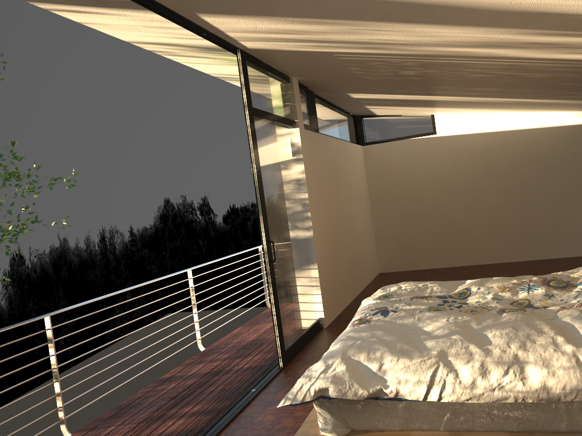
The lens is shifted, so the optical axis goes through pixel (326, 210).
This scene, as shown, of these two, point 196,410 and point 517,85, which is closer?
point 196,410

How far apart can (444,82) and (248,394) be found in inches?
134

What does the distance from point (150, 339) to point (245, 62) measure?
33.9m

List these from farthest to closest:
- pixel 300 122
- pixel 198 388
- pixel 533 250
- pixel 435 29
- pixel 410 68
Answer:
pixel 533 250, pixel 300 122, pixel 410 68, pixel 198 388, pixel 435 29

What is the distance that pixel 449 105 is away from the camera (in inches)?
257

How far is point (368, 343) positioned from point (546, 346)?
2.40 ft

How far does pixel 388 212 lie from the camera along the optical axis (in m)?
7.68

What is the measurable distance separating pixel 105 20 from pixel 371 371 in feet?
8.95

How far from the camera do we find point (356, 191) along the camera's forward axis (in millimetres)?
6939

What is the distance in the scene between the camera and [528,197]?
7.11 metres

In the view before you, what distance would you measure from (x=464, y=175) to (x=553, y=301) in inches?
193

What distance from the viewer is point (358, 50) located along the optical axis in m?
3.80

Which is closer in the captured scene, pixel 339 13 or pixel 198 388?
pixel 339 13

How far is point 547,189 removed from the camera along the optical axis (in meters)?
7.03

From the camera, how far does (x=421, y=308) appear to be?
2.80 metres

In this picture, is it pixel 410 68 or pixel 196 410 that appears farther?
pixel 410 68

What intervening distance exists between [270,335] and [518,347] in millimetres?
3240

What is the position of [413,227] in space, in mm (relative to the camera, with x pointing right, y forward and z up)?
(1318, 7581, -255)

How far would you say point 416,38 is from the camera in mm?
3435

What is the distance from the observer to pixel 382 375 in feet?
6.90

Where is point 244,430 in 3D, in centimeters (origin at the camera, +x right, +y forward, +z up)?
(-48, 291, -127)

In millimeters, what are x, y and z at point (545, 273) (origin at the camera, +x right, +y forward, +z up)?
(2673, 6112, -773)

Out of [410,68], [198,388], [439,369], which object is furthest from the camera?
[410,68]
